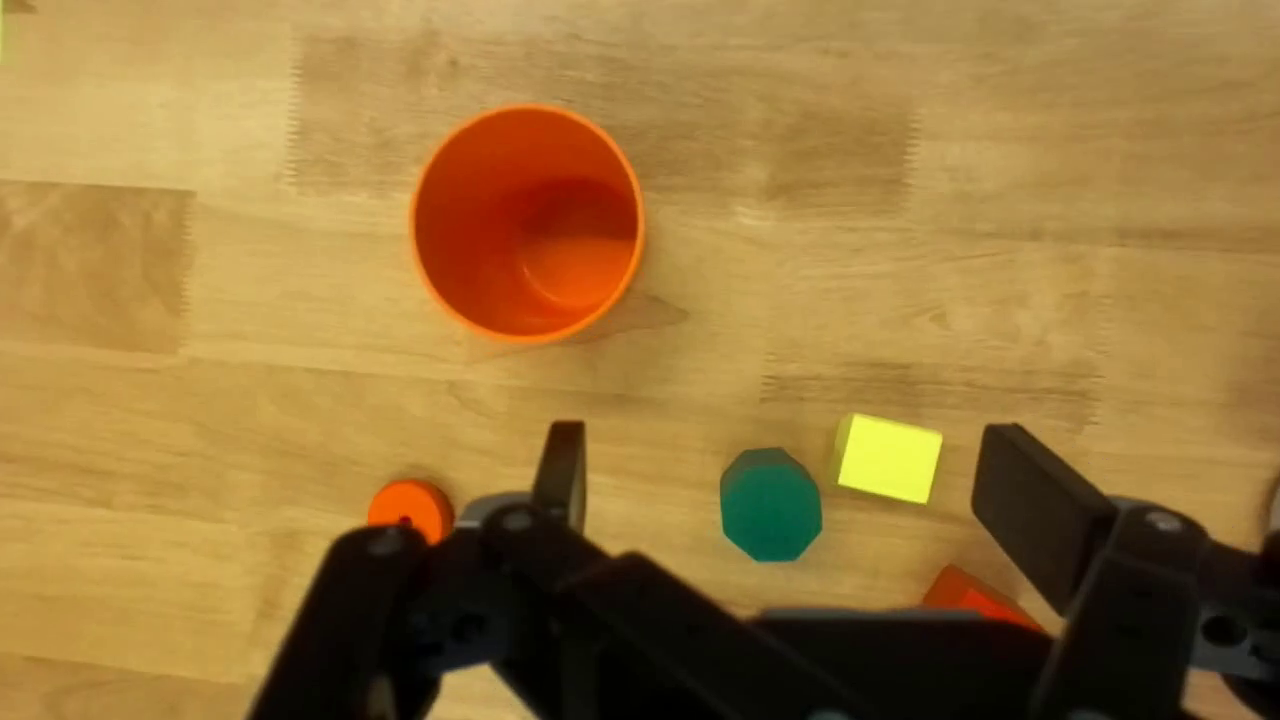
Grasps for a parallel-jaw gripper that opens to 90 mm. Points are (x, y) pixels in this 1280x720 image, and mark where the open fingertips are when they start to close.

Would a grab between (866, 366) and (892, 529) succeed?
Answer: Yes

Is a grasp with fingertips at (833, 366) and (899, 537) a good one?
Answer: Yes

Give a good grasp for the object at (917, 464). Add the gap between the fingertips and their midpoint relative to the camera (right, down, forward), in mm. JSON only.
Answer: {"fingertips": [[863, 508], [892, 390]], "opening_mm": 50, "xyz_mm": [96, 35, 301]}

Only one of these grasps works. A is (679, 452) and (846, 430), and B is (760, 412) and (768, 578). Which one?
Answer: B

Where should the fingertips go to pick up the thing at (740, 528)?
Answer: [[696, 509], [839, 480]]

